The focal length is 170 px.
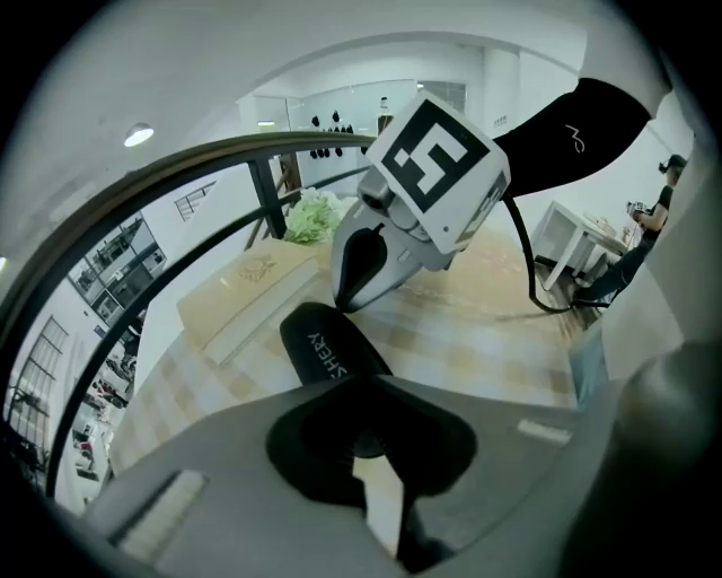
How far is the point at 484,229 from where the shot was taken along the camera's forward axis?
1.314 feet

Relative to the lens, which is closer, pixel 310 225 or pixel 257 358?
pixel 257 358

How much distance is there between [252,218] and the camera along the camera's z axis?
0.447 metres

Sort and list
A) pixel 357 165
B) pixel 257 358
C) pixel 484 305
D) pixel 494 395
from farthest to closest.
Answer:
pixel 357 165 → pixel 484 305 → pixel 257 358 → pixel 494 395

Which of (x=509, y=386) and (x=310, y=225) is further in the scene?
(x=310, y=225)

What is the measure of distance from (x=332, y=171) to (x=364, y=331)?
159.77 inches

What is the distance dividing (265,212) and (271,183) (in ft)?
0.329

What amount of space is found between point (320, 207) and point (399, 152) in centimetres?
33.1

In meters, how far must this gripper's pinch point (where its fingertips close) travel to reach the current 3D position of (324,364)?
0.040

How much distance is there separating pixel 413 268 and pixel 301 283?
0.191m

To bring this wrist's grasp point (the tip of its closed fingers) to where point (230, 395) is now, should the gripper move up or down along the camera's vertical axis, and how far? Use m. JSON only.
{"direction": "down", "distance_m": 0.068}

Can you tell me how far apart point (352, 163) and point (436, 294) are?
3.848 meters

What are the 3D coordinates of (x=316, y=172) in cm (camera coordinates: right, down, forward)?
(-104.2, -268.4, 329.6)

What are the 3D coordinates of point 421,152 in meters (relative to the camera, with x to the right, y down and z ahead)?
(0.034, -0.081, 0.080)

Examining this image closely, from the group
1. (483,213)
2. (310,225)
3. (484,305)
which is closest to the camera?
(483,213)

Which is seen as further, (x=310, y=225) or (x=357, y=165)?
(x=357, y=165)

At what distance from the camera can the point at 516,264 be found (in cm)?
28.6

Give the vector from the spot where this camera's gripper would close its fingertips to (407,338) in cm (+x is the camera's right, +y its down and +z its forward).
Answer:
(4.6, 0.3, 8.8)

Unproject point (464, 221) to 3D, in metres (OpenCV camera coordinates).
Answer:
(0.054, -0.037, 0.080)

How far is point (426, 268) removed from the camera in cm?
12.8

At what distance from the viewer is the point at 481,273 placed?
0.891ft

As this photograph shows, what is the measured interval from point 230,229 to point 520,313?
0.675m

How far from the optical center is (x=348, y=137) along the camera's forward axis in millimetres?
739

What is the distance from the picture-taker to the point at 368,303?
17.0 centimetres

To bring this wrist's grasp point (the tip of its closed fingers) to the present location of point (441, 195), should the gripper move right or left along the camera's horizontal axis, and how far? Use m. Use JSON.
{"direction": "right", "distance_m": 0.036}

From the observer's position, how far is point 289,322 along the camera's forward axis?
14.6 centimetres

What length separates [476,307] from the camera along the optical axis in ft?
0.722
